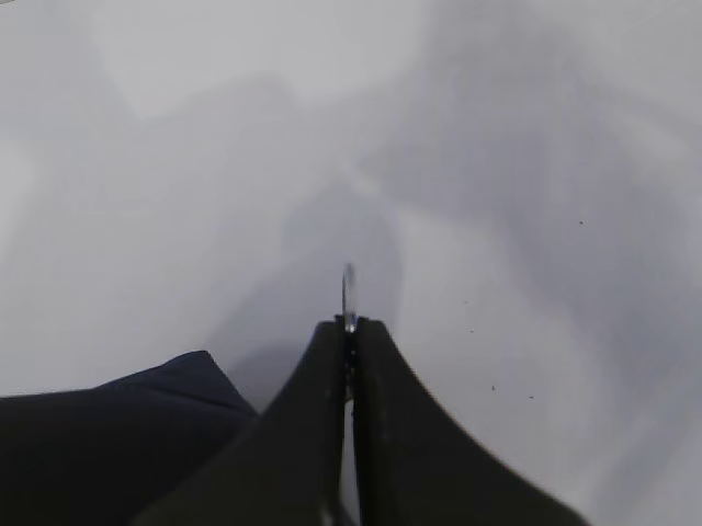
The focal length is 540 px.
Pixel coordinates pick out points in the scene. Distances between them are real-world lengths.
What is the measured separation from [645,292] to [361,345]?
183 millimetres

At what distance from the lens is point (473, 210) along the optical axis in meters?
0.272

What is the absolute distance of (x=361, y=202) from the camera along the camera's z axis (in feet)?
0.967

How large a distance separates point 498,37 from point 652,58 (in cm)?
7.6

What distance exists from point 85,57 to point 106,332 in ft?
0.703

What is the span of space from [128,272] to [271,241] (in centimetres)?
9.9

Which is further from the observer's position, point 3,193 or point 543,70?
point 3,193

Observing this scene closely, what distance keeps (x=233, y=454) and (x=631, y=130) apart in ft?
0.820

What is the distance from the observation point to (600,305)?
0.789 feet

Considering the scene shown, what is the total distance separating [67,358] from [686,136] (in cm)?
35.9

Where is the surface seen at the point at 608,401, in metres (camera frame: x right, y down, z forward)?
(0.108, 0.067, 0.229)

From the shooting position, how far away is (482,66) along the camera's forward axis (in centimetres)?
29.2

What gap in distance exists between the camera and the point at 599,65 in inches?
10.62

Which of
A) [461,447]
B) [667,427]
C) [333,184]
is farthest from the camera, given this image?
[333,184]

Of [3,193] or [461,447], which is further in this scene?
[3,193]

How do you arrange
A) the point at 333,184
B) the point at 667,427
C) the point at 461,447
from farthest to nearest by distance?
the point at 333,184 → the point at 667,427 → the point at 461,447

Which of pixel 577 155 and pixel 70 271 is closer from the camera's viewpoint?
pixel 577 155

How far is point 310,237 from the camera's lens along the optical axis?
29.9 cm

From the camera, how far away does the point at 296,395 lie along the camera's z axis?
0.086 metres

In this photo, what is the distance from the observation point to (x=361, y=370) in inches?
3.78

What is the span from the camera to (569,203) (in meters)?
0.257

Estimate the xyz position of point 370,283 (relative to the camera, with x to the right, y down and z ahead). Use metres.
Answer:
(0.009, 0.021, 0.280)

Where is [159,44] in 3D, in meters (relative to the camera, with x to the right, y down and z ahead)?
(-0.137, -0.140, 0.383)
